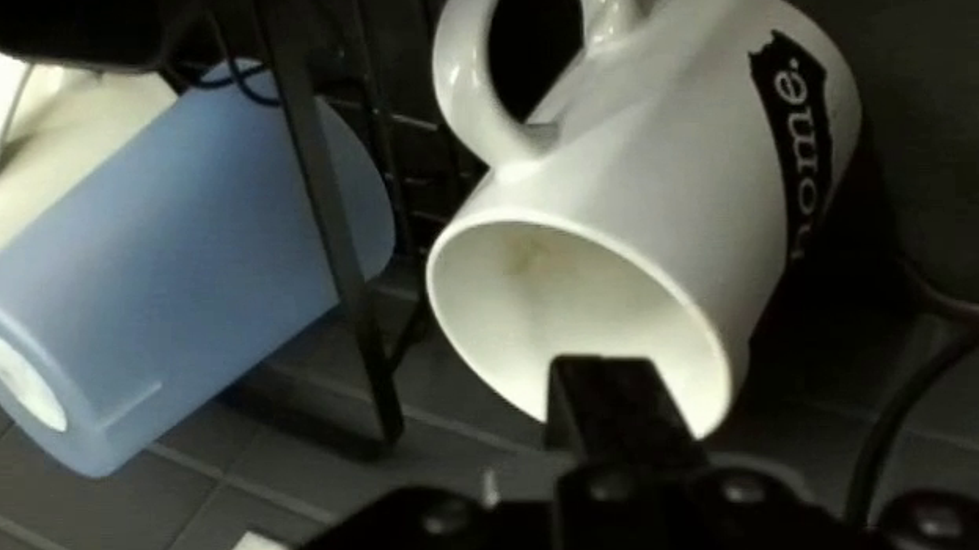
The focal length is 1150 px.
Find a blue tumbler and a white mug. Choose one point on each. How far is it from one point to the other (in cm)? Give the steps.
Blue tumbler: at (184, 267), depth ≈ 34.2 cm
White mug: at (678, 140), depth ≈ 28.0 cm
Gap across the image ≈ 13.5 cm
Depth gap = 34.2 − 28.0 = 6.2 cm
Distance = √(gap across the image² + depth gap²) = √(13.5² + 6.2²) = 14.9 cm
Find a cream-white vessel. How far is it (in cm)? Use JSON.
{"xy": [66, 150], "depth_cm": 38.1}
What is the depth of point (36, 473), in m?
0.413
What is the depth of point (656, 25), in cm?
31.0
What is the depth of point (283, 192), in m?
0.361
